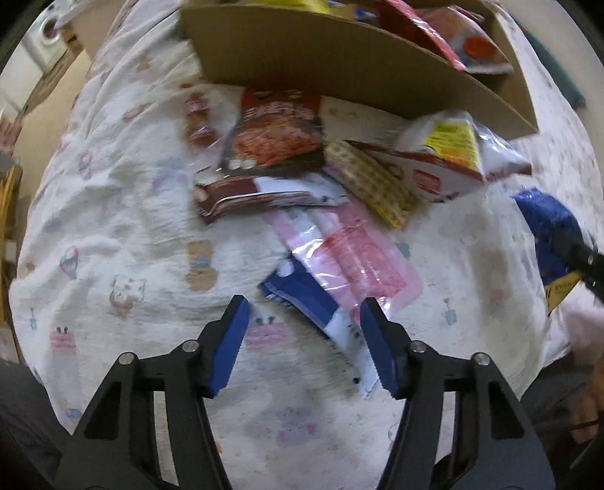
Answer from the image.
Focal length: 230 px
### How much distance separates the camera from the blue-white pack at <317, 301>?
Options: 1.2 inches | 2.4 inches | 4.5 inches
4.5 inches

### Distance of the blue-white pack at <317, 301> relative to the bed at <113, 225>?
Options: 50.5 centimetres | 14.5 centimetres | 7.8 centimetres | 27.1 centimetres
14.5 centimetres

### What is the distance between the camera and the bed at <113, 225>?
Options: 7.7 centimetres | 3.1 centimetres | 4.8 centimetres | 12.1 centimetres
12.1 centimetres

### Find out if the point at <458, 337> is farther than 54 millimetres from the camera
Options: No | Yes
Yes

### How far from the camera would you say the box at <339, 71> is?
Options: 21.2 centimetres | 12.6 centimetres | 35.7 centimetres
12.6 centimetres

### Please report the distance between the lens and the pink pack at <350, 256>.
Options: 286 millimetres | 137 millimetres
137 millimetres

